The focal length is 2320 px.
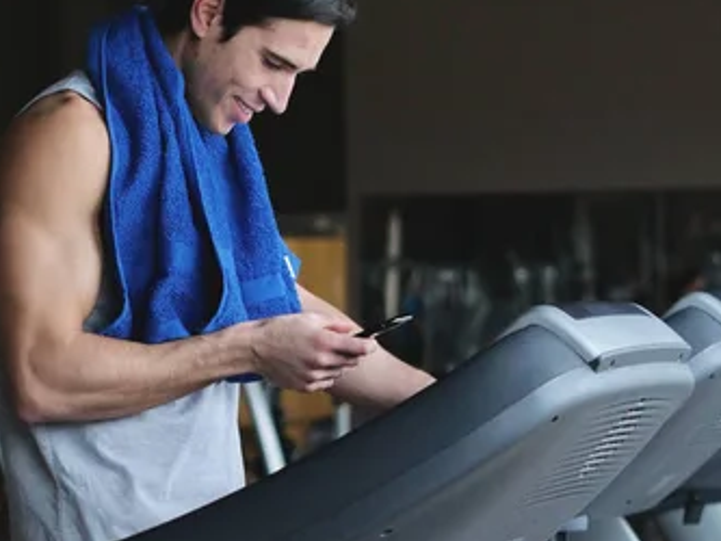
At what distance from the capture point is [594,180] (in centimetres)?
1014

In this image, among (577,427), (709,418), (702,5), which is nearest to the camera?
(577,427)

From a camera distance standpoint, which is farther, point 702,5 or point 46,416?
point 702,5

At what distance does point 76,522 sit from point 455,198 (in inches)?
330

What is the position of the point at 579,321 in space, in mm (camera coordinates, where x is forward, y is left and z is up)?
(1876, -177, -41)

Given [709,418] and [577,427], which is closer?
[577,427]

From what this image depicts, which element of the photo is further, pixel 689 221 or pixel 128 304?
pixel 689 221

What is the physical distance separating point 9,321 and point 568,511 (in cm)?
51

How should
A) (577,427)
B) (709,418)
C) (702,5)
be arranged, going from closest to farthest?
(577,427) < (709,418) < (702,5)

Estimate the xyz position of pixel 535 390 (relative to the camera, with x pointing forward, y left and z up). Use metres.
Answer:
(1.79, -0.13, -0.09)

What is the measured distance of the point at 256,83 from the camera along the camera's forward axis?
209 centimetres

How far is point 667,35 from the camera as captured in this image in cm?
1010

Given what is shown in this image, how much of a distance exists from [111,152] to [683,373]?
0.53 meters

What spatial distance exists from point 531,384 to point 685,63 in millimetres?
8445

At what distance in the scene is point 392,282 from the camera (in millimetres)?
10399

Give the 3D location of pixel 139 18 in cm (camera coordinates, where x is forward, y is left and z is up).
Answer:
(212, 20, 23)

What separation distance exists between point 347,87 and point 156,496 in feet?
28.2

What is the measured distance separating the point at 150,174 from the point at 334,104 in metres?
8.87

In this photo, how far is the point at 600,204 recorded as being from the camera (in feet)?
33.4

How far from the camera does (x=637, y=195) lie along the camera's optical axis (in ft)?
33.3

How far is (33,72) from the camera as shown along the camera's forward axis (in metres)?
11.5

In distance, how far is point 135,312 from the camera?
6.70ft

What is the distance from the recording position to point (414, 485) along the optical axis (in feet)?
5.79
